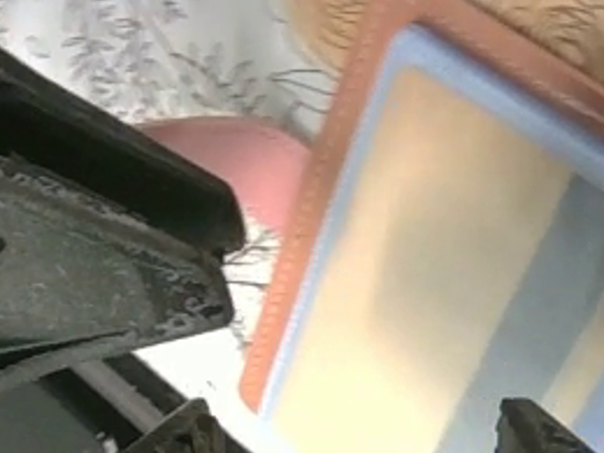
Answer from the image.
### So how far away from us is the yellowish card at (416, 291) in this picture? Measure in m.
0.178 m.

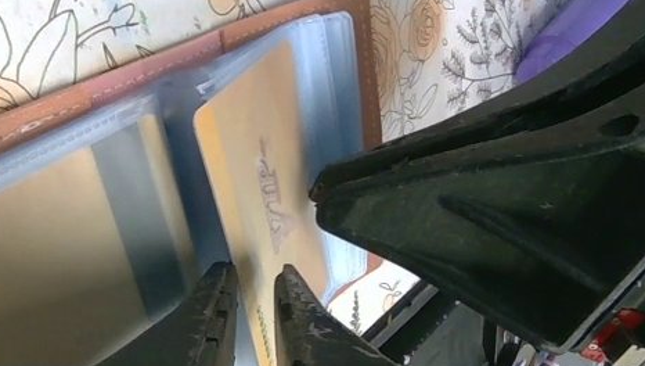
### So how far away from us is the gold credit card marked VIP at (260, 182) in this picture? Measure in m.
0.160 m.

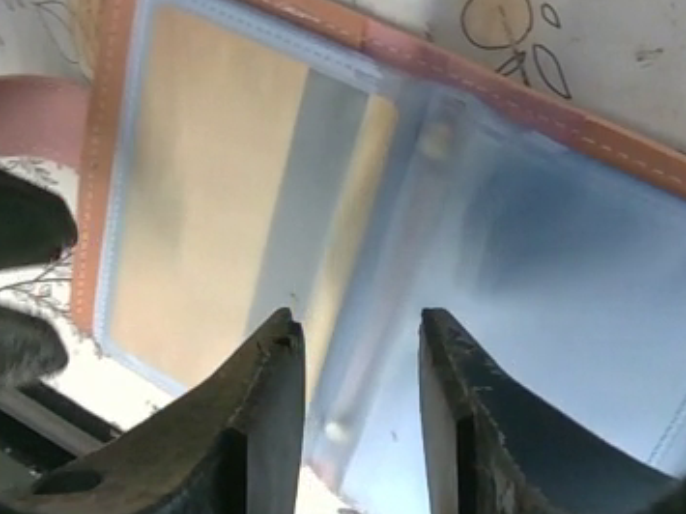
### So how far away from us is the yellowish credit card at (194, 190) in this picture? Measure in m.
0.183 m.

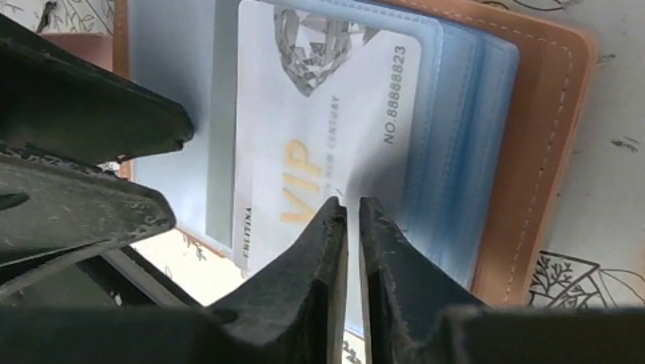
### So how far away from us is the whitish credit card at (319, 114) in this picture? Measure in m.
0.153 m.

